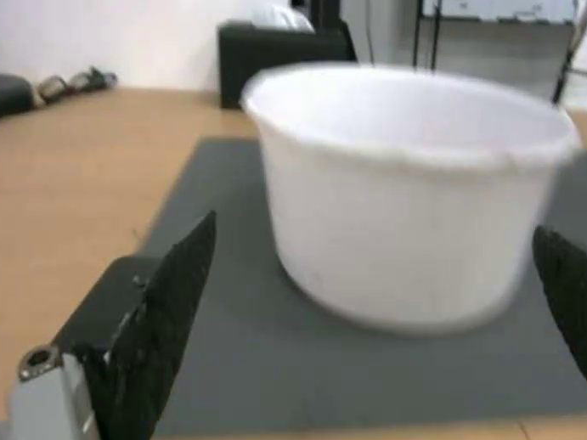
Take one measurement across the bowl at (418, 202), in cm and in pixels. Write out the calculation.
Real size ≈ 17.1 cm
Edge pixels: (266, 179), (537, 220)
Size in the image = √((537 - 266)² + (220 - 179)²) = 274 px
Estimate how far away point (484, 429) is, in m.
0.206
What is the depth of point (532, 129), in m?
0.309
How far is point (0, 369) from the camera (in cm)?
21.6
